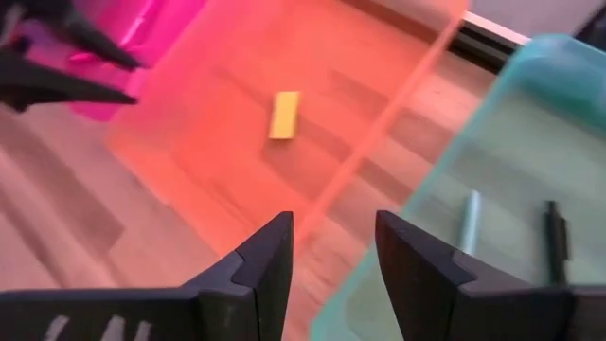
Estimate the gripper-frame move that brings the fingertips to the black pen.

Right by 169 mm, down by 64 mm, forward by 96 mm

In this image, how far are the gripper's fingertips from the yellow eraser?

189 mm

